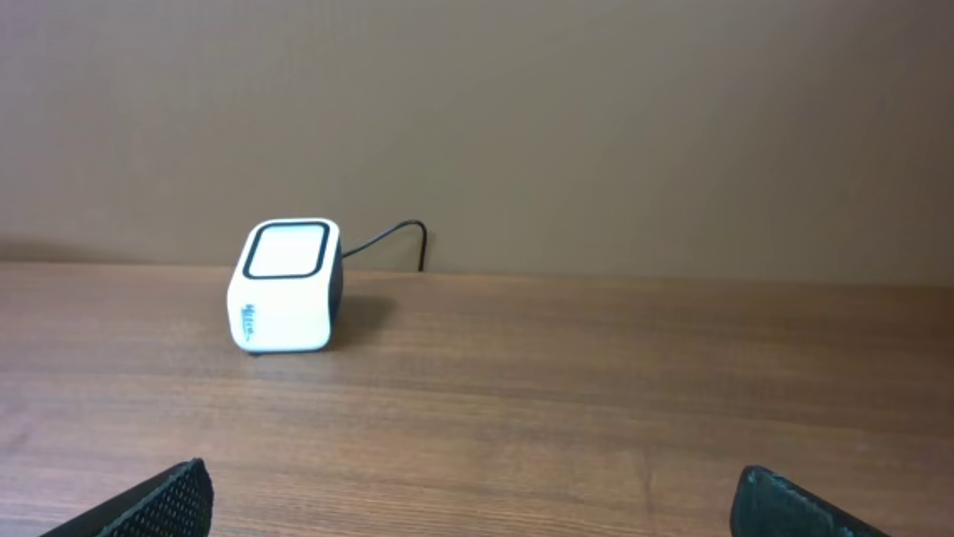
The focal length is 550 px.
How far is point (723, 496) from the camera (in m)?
0.329
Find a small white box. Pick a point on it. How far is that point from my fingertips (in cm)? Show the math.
Where the fingertips would meet: pixel (470, 490), depth ~ 9.5 cm
Small white box: pixel (285, 290), depth ~ 47.1 cm
Ahead = object depth - fingertip depth = 47.1 - 9.5 = 37.6 cm
Right of the fingertips ~ -16.2 cm
Down from the fingertips ~ -3.5 cm
Distance = sqrt(ahead**2 + right**2 + down**2) = sqrt(37.6**2 + (-16.2)**2 + (-3.5)**2) = 41.1 cm
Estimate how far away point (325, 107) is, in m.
0.578
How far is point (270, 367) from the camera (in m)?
0.468
